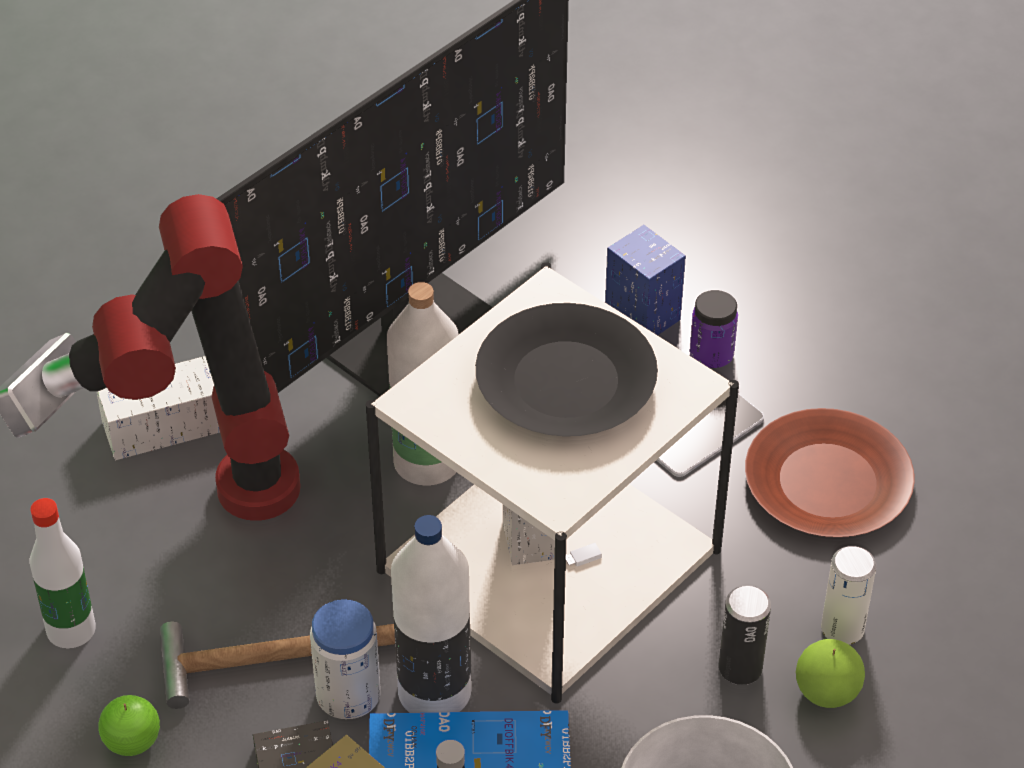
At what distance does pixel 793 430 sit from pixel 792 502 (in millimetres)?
115

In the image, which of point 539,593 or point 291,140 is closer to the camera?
point 539,593

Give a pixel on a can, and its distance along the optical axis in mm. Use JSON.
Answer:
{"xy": [744, 635], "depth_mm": 2749}

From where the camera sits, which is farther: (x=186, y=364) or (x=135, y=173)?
(x=135, y=173)

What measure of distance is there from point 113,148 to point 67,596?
0.911 metres

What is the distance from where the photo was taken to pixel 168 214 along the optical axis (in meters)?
2.693

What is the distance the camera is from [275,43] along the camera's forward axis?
363.9 centimetres

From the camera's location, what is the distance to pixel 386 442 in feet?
10.128

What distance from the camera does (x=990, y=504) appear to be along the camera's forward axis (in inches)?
118.80

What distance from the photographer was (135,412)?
3.021 meters

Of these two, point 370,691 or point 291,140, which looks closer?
point 370,691

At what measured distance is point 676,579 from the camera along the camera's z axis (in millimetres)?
2915

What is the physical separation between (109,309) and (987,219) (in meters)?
1.349

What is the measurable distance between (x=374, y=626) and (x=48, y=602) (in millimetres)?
397

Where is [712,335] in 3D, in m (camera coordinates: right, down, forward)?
(0.266, -0.064, 3.123)

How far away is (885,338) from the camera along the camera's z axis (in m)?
3.216

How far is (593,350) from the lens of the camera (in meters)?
2.768

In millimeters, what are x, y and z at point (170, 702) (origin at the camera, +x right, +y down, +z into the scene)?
(-404, 377, 2791)
